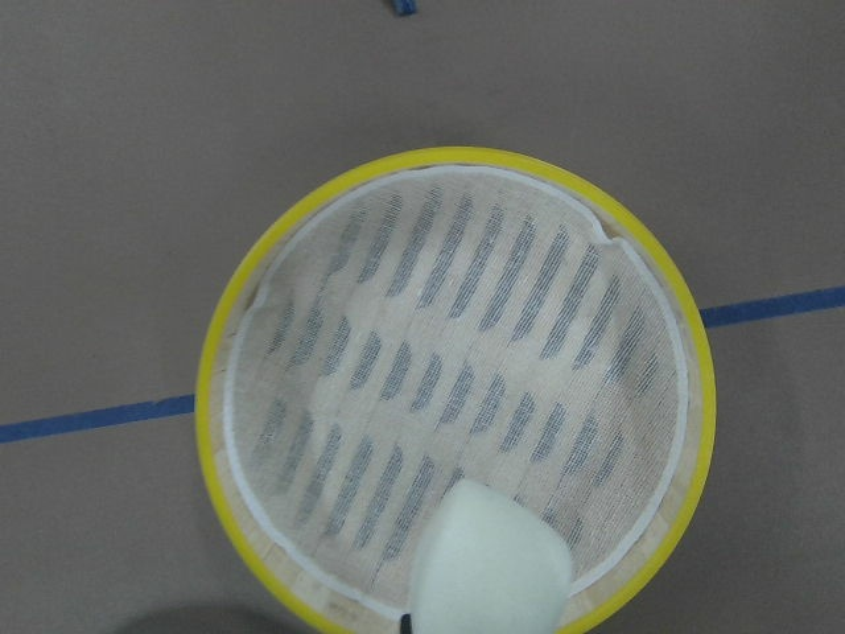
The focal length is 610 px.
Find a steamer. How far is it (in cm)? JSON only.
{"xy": [211, 383], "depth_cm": 27.7}
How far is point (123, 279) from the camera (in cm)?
32.7
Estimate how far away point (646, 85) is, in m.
0.301
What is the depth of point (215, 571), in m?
0.337
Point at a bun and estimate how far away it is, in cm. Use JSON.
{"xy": [494, 560], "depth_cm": 16.0}
